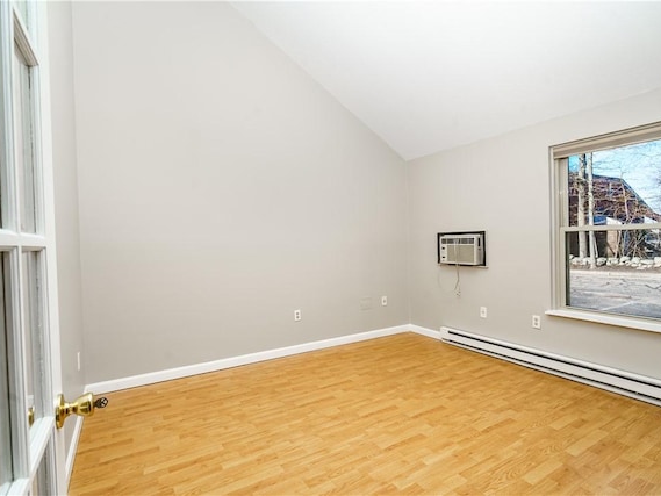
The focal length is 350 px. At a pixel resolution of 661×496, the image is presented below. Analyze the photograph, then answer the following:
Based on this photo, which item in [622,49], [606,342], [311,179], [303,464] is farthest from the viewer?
[311,179]

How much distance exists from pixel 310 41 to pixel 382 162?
1.60m

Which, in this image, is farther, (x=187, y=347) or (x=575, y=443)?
(x=187, y=347)

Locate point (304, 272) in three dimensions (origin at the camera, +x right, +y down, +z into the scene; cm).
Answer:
(-28, 26, 379)

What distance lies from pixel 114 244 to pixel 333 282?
220 cm

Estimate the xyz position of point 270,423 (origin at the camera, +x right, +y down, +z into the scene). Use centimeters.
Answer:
(-40, 116, 232)

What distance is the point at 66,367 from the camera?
72.4 inches

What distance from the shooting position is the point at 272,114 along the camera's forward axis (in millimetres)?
3618

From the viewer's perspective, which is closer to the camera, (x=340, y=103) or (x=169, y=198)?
(x=169, y=198)

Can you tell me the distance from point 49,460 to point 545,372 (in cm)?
352

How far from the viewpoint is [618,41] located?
237 centimetres

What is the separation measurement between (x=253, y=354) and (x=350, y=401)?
1231 millimetres

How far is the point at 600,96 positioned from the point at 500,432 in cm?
260

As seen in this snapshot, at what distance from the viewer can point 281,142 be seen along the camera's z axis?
3665mm

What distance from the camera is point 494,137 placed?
141 inches

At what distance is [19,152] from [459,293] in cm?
398

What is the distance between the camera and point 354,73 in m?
3.61

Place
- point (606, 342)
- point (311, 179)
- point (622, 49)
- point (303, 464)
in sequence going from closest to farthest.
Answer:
point (303, 464) < point (622, 49) < point (606, 342) < point (311, 179)

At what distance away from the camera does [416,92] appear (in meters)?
3.52

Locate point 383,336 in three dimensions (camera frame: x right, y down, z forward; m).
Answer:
(0.65, 1.09, 4.34)

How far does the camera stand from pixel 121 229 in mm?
2846

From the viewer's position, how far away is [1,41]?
1.58 feet

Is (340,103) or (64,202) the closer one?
(64,202)
